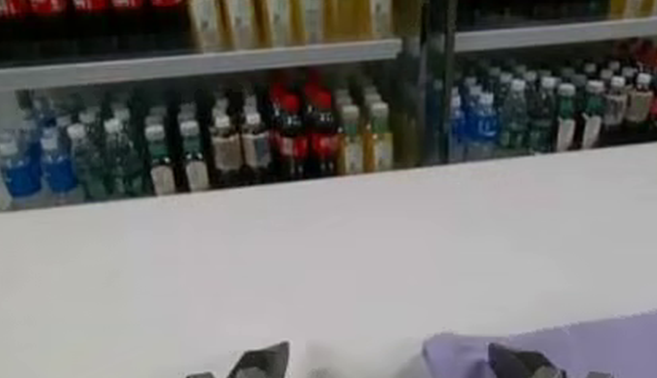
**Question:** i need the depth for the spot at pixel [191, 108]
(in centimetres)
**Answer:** 126.1

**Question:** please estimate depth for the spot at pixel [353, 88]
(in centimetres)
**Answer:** 135.6

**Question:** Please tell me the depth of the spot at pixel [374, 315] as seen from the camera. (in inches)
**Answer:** 10.5

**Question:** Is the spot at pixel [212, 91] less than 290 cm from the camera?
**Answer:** Yes

